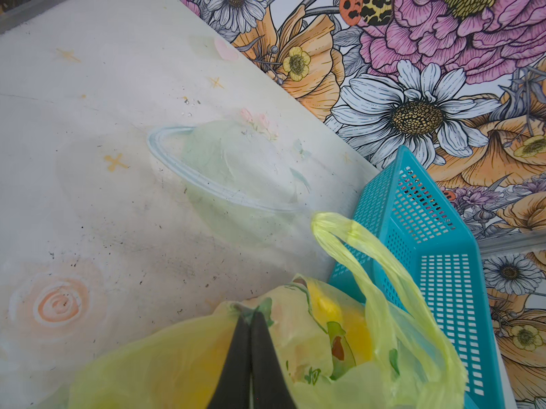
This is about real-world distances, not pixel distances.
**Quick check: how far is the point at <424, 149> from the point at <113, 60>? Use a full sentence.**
The actual distance between the point at <424, 149> and the point at <113, 60> is close to 65.9 centimetres.

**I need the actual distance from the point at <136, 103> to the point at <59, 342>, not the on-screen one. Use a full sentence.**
The segment joining the point at <136, 103> and the point at <59, 342> has a length of 24.6 centimetres.

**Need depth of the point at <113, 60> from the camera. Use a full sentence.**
The depth of the point at <113, 60> is 27.5 centimetres.

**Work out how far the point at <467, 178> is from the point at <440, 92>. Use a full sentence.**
The direct distance between the point at <467, 178> and the point at <440, 92> works out to 26.9 centimetres.

